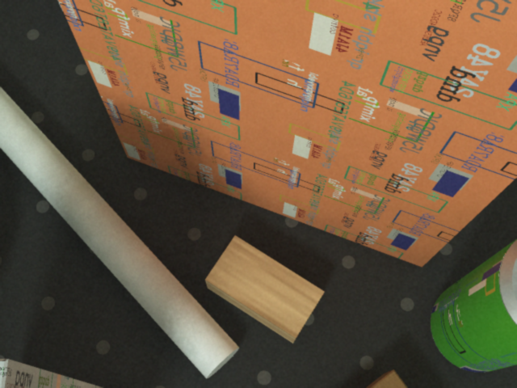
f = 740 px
Q: The block seen at (263, 288) — depth? No need to be exact.
A: 42 cm
Q: Could you estimate how much farther pixel (113, 142) is from the camera than pixel (444, 175)? No need to be exact.
A: 16 cm
Q: Checking: how far is pixel (239, 304) from my camera right now? No need to be exact.
A: 43 cm
Q: How much distance lies between the block seen at (263, 288) and pixel (514, 306), point to point? No need to be exact.
A: 15 cm
Q: What's the camera depth reading for pixel (419, 86)? No need to be exact.
A: 25 cm
Q: I want to know how far pixel (514, 306) is from the camera. No need to be exact.
A: 31 cm
Q: Not the pixel distance, the real one: how far is pixel (113, 142) from pixel (444, 175)? No need to be exact.
A: 23 cm
